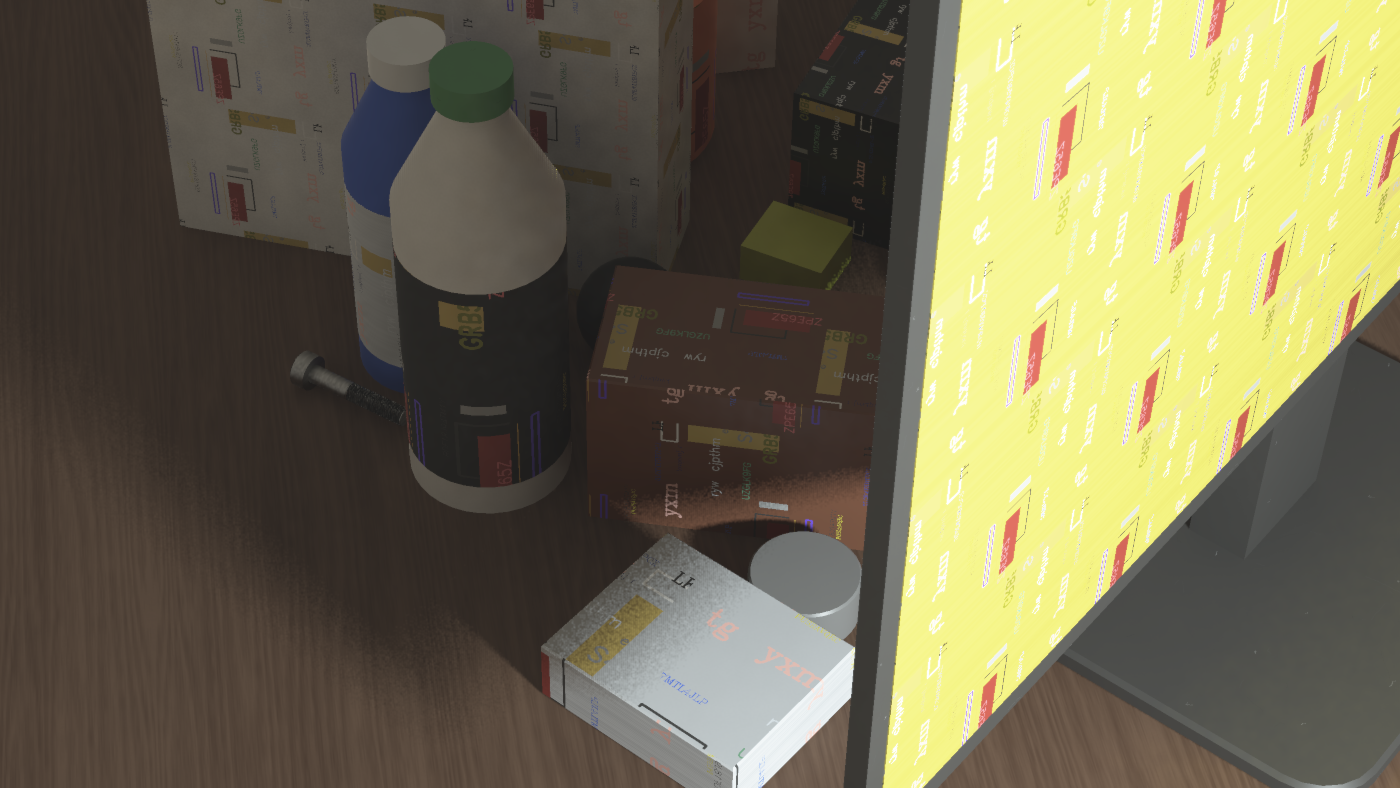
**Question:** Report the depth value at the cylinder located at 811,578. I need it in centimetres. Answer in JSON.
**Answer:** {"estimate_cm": 108.4}

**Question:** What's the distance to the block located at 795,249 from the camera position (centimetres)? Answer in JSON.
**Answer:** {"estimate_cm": 121.8}

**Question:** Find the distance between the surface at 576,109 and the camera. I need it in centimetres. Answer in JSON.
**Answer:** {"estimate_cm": 114.9}

